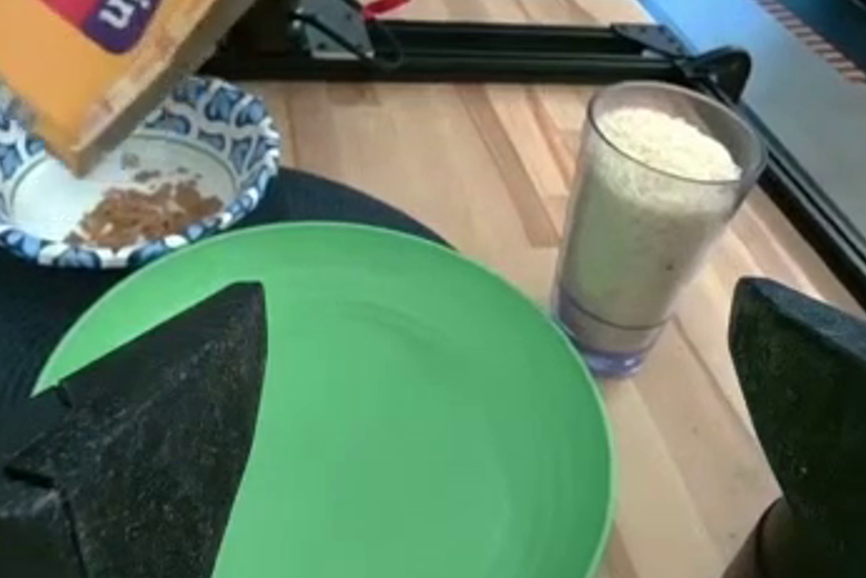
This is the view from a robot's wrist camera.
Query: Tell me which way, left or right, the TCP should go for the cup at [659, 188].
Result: right
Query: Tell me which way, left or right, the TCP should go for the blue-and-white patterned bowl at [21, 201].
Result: left
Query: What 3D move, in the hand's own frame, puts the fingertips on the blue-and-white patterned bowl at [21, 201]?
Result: left by 0.260m, then down by 0.117m, then forward by 0.340m
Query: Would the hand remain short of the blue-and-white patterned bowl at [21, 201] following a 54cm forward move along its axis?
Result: no
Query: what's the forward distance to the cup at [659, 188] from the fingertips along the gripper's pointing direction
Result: 0.244m
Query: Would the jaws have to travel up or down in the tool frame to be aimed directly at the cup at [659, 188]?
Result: down
